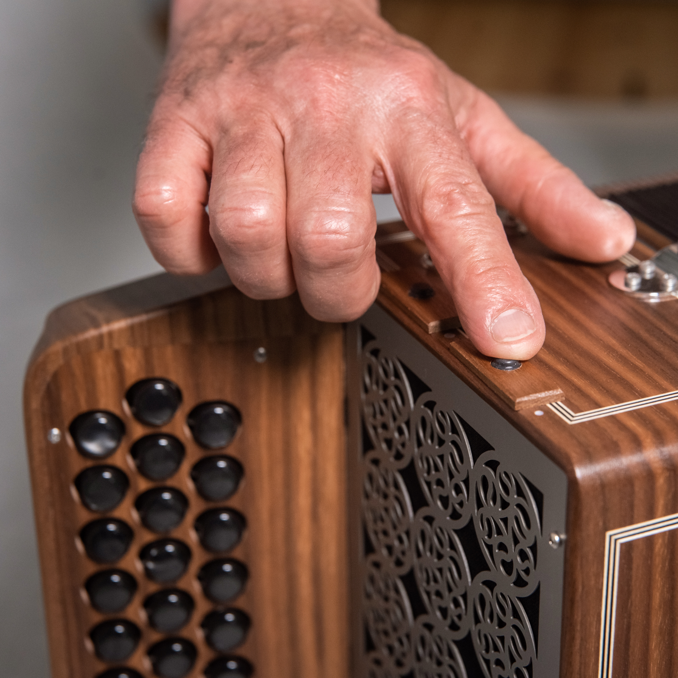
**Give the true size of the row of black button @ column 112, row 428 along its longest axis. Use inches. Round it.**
2 inches

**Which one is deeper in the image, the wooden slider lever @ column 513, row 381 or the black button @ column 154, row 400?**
the black button

